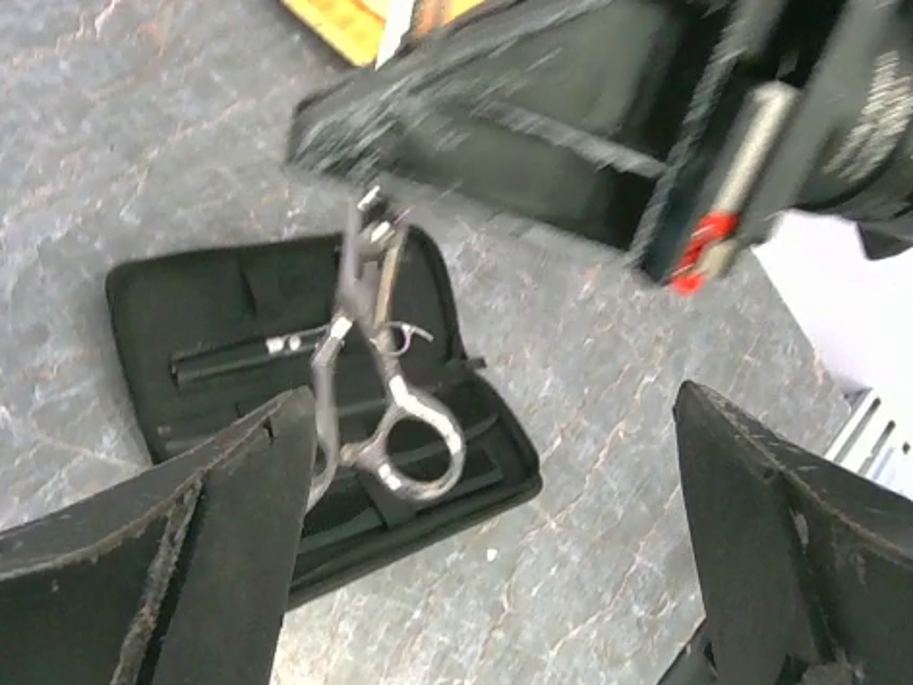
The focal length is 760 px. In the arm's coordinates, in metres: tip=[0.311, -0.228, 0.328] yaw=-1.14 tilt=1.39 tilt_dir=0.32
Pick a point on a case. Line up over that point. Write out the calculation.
Case: at (186, 304)
Going straight down, the gripper lands at: (178, 588)
Offset right in the image ≈ -0.026 m
Offset up in the image ≈ 0.152 m
Image right, in the arm's axes = (cos(yaw), sin(yaw)) = (cos(-1.14), sin(-1.14)) = (0.418, -0.909)
Image up, in the arm's axes = (-sin(yaw), cos(yaw)) = (0.909, 0.418)
Move = offset right × image right + offset up × image up = -0.026 × (0.418, -0.909) + 0.152 × (0.909, 0.418) = (0.127, 0.087) m
Goal = tip + move = (0.311, -0.228) + (0.127, 0.087) = (0.438, -0.141) m
Length of the move = √(0.127² + 0.087²) = 0.154 m
Lined up to begin with (within 0.02 m)? 0.154 ≥ 0.02, so no
